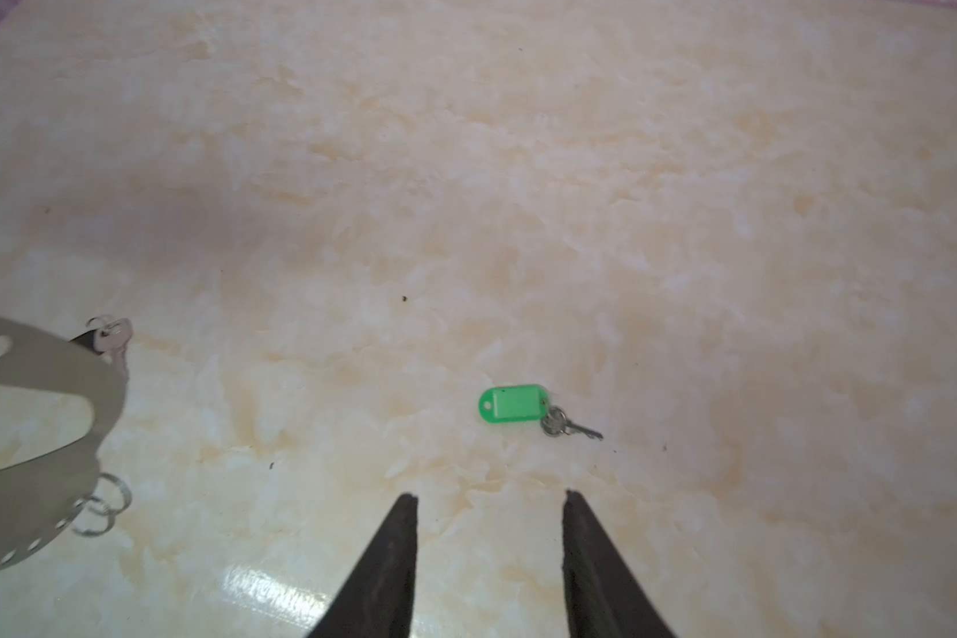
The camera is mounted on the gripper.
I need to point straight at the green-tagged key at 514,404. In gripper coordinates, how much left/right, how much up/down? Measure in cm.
2.2 centimeters right and 9.4 centimeters down
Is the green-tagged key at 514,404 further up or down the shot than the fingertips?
up
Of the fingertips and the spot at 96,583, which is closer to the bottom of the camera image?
the spot at 96,583
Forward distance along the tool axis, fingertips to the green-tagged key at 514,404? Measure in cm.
14.3 centimeters
